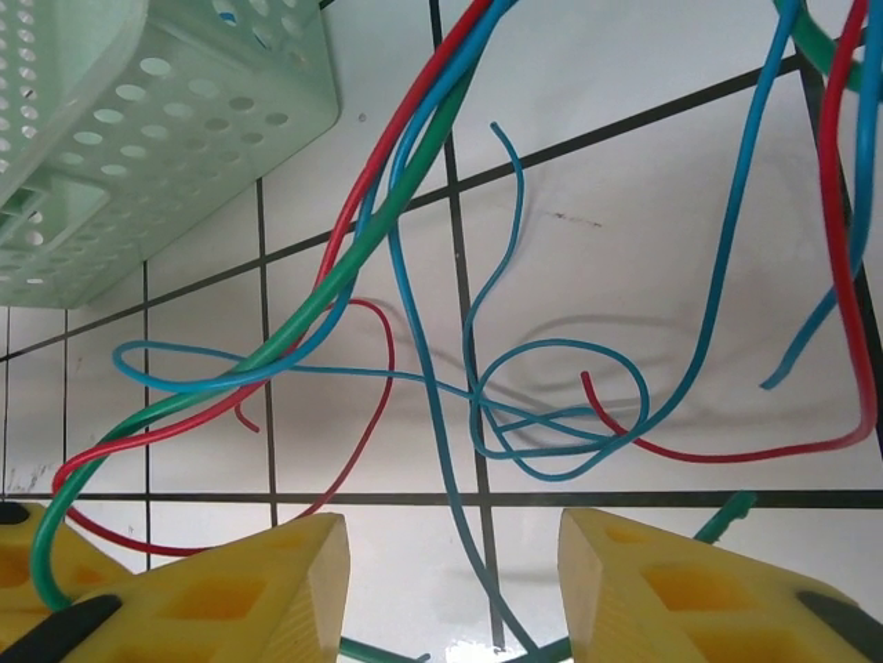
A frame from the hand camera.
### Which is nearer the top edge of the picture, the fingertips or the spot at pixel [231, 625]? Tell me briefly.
The fingertips are closer to the top edge than the spot at pixel [231, 625].

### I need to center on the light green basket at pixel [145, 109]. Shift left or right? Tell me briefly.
Left, that's it.

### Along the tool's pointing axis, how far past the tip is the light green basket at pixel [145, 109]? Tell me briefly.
Around 11.9 cm to go.

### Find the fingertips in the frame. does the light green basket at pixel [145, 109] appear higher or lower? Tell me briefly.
In the frame, the light green basket at pixel [145, 109] appears higher than the fingertips.

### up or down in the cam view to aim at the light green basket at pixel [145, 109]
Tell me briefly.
Go up.

